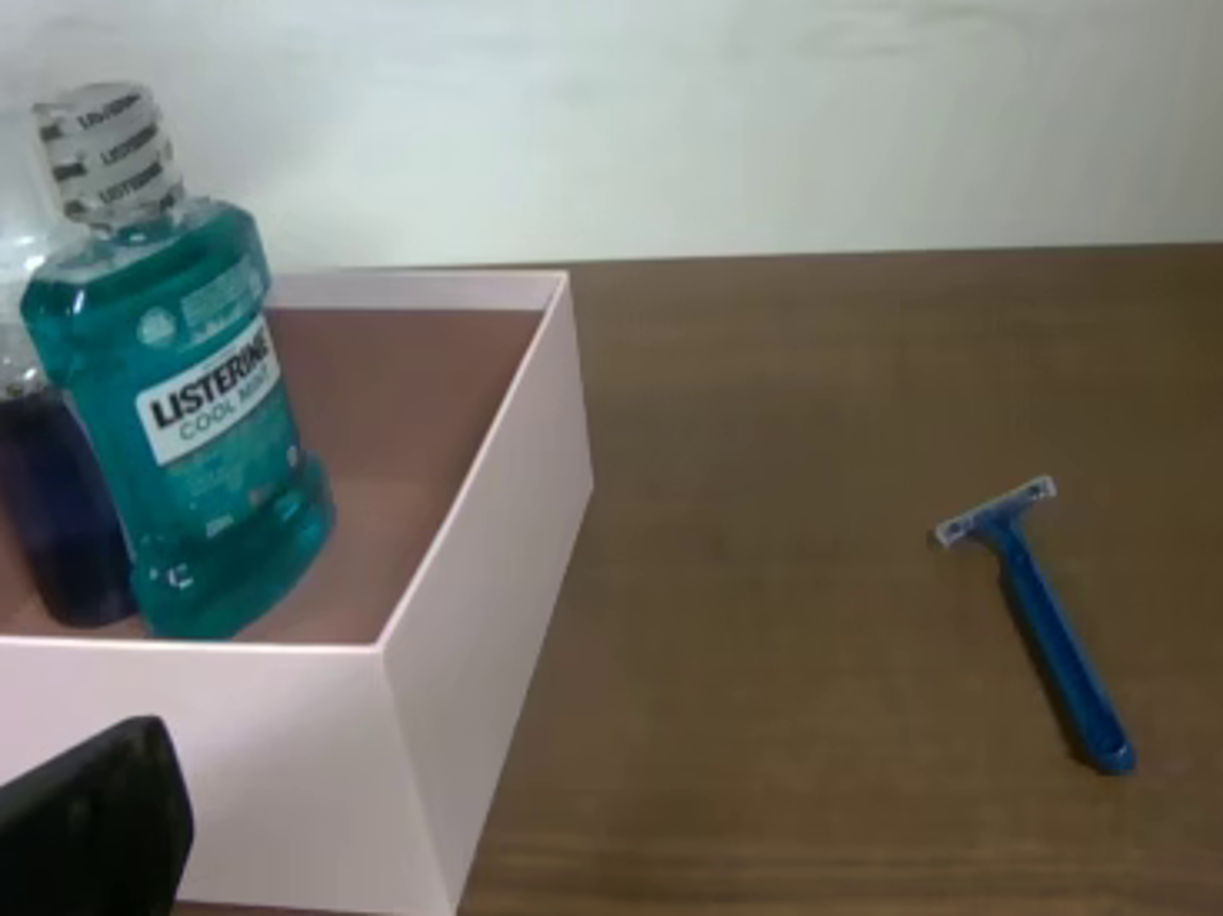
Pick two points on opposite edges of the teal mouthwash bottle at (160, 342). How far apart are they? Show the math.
Actual span ~ 17.5 cm
Opposite edges: (84, 88), (245, 624)
Span in the image = sqrt((245 - 84)**2 + (624 - 88)**2) = 560 px
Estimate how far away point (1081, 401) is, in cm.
47.4
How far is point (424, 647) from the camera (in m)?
0.240
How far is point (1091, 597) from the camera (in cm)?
36.1
